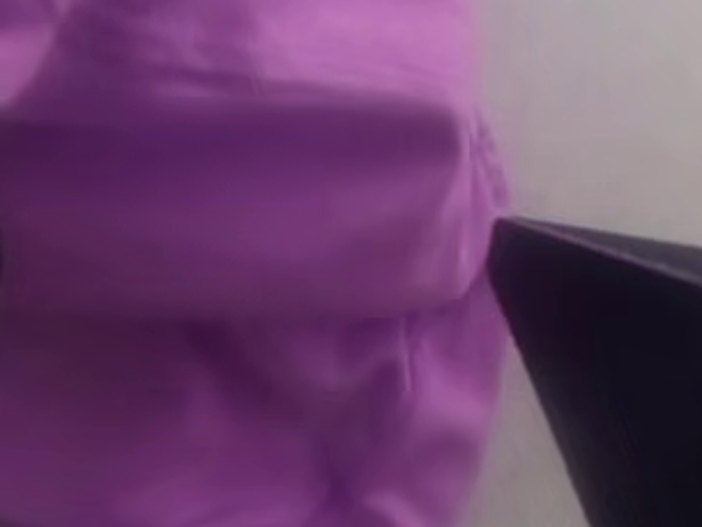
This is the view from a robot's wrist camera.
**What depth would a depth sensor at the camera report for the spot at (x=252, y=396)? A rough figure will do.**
17 centimetres

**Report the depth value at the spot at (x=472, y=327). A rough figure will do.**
19 centimetres

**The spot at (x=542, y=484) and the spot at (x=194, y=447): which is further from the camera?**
The spot at (x=542, y=484)

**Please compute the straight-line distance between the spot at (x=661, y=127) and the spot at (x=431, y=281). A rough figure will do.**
10 centimetres

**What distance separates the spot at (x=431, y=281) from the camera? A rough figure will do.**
15 centimetres

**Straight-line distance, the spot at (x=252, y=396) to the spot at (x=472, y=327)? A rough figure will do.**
6 centimetres

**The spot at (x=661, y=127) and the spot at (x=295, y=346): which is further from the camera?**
The spot at (x=661, y=127)

